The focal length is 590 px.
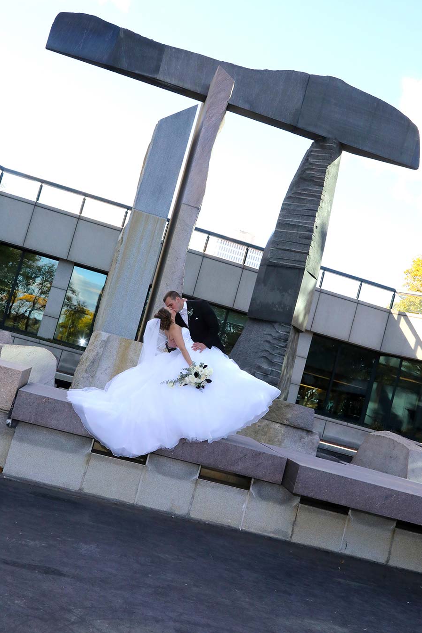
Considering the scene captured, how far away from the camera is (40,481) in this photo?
5.84 meters

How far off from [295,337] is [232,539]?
624cm

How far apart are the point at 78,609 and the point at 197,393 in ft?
10.4

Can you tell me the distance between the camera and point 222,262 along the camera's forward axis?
72.7 feet

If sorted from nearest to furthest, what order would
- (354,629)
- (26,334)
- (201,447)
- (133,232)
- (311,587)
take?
(354,629)
(311,587)
(201,447)
(133,232)
(26,334)

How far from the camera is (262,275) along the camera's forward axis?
11406mm

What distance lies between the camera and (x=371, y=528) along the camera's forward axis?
6.17 metres

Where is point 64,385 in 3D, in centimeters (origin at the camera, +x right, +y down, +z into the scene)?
(-468, 220, 1881)

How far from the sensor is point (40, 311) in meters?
23.0

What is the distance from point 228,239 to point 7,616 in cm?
1998

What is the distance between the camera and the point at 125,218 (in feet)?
71.0

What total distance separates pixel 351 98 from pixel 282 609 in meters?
10.4

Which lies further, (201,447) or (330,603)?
(201,447)

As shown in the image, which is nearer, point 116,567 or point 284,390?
point 116,567

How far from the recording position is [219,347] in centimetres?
691

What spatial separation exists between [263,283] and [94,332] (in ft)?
12.1

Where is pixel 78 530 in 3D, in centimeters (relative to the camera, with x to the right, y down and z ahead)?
(-103, 166, 456)

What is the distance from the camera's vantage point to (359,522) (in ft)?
20.2

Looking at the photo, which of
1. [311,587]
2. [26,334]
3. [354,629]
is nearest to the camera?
[354,629]

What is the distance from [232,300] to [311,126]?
36.8 ft

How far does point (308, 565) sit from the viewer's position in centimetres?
530

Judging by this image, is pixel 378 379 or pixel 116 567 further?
pixel 378 379

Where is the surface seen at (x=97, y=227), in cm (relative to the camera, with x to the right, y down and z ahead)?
(-421, -329, 2173)
